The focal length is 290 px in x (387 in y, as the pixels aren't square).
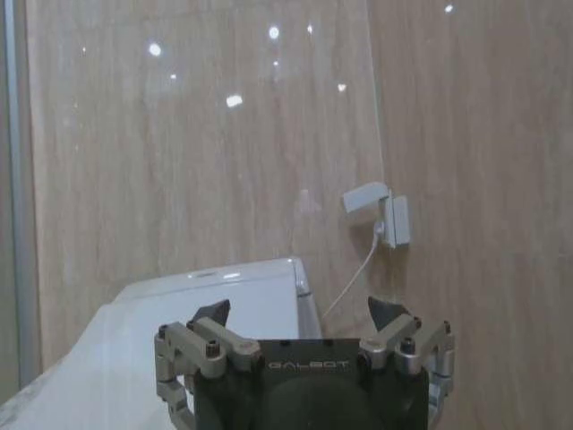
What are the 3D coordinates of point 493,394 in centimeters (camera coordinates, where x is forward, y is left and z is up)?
(43.5, -31.2, -20.2)

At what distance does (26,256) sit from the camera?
2.761ft

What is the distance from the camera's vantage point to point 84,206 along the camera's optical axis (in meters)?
0.865

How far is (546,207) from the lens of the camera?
0.328 metres

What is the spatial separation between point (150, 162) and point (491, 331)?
2.898ft

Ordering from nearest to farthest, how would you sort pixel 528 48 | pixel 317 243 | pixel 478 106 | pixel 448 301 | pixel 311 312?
pixel 528 48, pixel 478 106, pixel 448 301, pixel 311 312, pixel 317 243

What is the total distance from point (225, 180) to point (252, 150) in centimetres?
10.6

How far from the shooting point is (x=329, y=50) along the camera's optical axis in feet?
2.913

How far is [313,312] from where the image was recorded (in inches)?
26.21

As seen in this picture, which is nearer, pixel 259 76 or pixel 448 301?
pixel 448 301

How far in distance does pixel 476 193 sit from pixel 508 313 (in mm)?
139

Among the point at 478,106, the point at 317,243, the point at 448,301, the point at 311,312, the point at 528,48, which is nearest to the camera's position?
the point at 528,48

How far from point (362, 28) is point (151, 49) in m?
0.654

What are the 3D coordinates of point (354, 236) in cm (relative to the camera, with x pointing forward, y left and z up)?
(84.6, -19.0, -4.0)

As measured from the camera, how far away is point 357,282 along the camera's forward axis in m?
0.816

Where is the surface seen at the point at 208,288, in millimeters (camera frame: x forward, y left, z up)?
(514, 144, -94)

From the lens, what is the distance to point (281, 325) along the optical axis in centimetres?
45.6

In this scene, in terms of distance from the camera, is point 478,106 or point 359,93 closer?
point 478,106

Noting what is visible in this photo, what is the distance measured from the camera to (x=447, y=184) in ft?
1.755

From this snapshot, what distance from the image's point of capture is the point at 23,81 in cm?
87.9

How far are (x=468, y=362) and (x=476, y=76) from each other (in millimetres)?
355

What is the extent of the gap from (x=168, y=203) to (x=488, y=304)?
0.801 meters

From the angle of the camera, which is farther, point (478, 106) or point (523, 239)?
point (478, 106)
